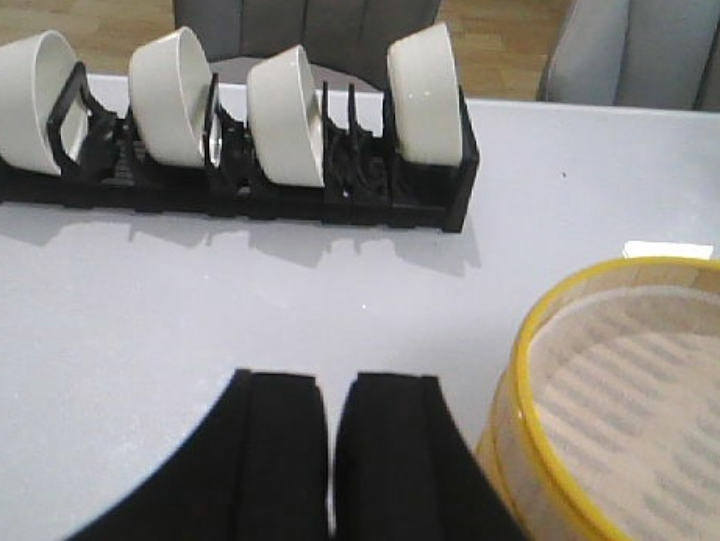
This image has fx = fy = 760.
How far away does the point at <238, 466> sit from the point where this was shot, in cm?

Around 9.0 cm.

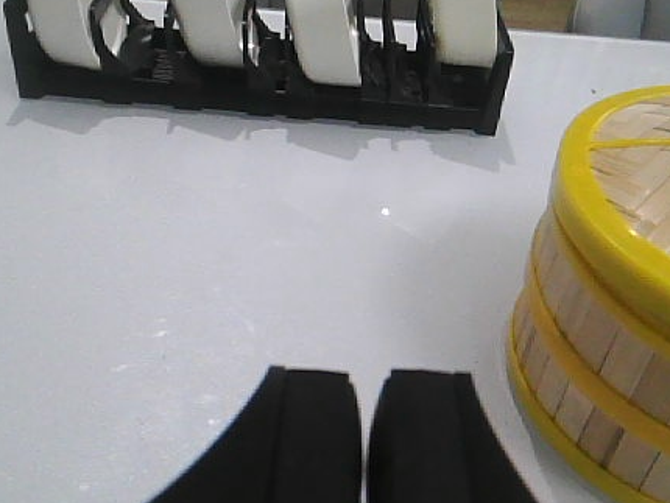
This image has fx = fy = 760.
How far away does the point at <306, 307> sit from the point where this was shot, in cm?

Around 48.2 cm.

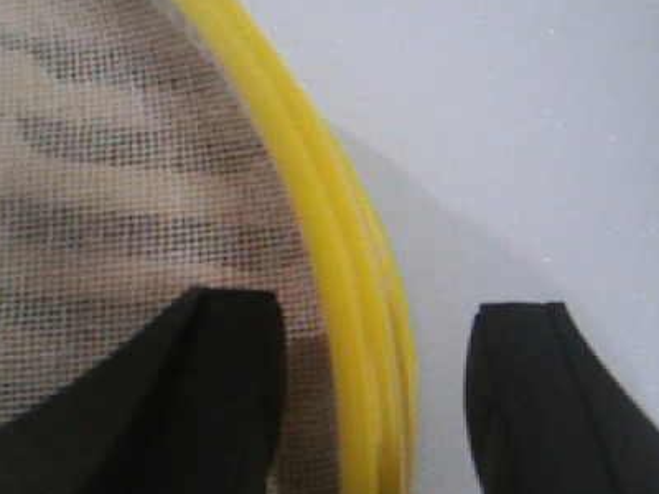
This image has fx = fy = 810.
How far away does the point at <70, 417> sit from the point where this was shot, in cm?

Around 8.4 cm.

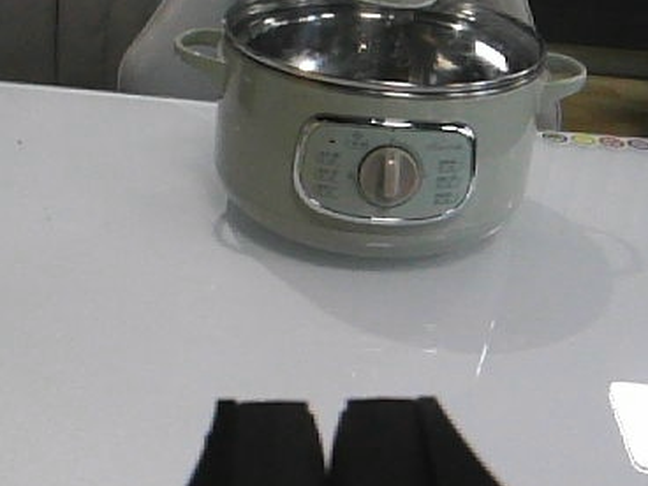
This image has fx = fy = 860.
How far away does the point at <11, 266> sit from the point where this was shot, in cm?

Around 59.0 cm.

